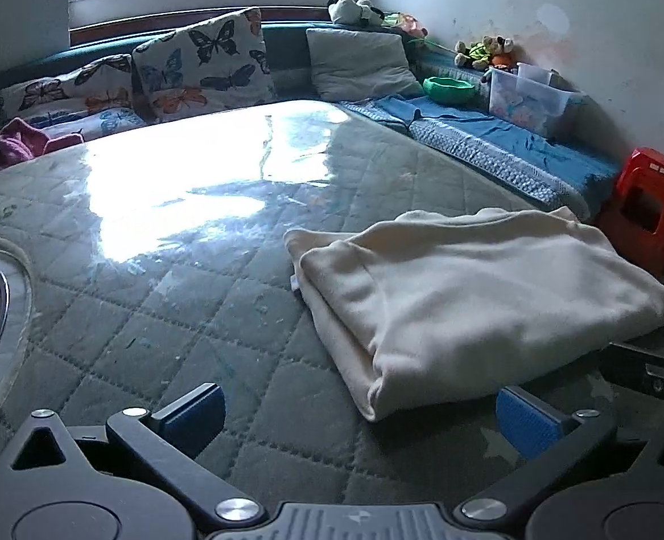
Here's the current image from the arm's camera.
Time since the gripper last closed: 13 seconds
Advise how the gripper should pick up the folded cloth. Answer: Pinch several layers together at a folded edge and lift slowly so the cloth stays folded.
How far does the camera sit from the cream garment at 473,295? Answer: I'd say 0.243 meters.
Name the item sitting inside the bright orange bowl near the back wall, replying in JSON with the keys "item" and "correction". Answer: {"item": null, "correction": "The bowl near the back wall is green, not orange, and no item can be made out inside it."}
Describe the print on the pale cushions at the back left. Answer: They are printed with butterflies in dark and orange tones.
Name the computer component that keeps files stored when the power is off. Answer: A storage drive, such as an SSD
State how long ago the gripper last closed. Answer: The gripper last closed 13 seconds ago.
